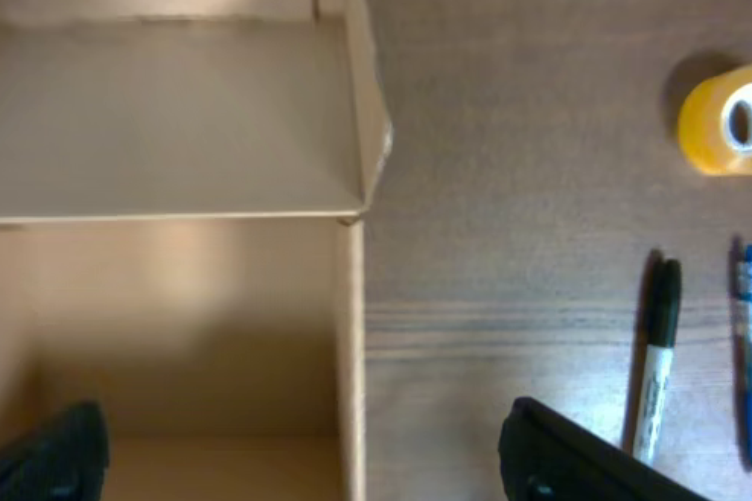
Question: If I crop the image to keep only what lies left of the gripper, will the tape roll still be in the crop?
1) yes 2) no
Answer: 2

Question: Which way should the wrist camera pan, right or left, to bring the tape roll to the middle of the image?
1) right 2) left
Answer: 1

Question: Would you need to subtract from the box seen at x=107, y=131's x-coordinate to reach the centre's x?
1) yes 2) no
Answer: 2

